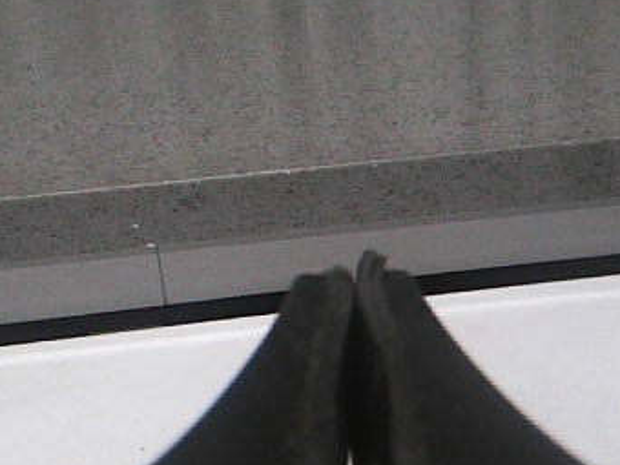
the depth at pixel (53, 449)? 46.8 cm
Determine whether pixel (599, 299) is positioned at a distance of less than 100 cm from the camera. yes
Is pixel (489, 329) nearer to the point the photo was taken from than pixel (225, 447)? no
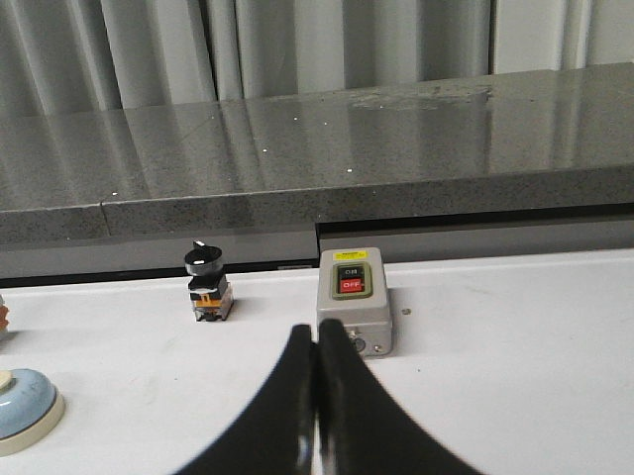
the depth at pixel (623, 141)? 52.9 cm
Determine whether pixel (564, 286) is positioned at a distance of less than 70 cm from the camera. yes
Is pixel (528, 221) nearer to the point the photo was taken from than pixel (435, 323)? no
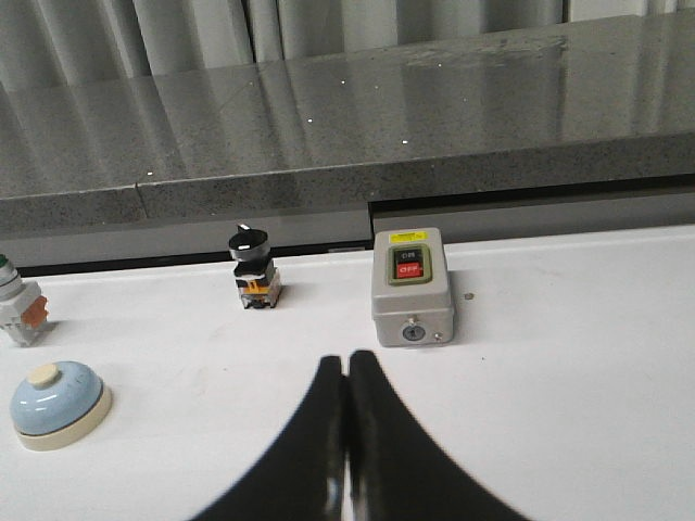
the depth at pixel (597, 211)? 50.2 cm
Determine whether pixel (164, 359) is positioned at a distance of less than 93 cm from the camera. yes
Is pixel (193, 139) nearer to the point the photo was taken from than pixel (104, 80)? yes
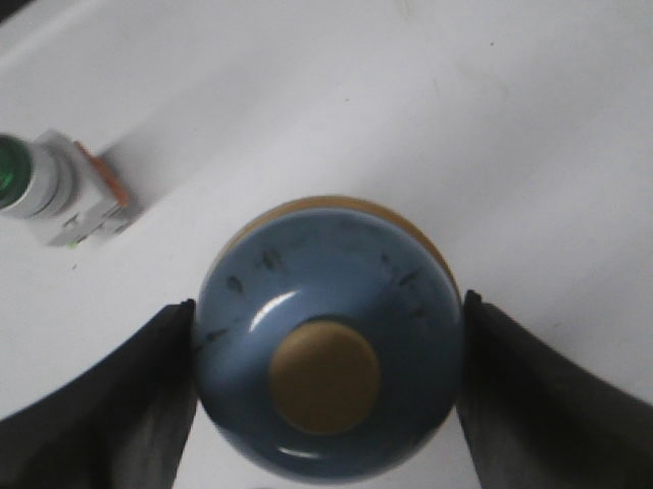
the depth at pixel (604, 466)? 6.5 cm
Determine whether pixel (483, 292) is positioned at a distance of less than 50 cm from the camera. yes
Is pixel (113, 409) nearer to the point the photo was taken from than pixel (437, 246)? yes
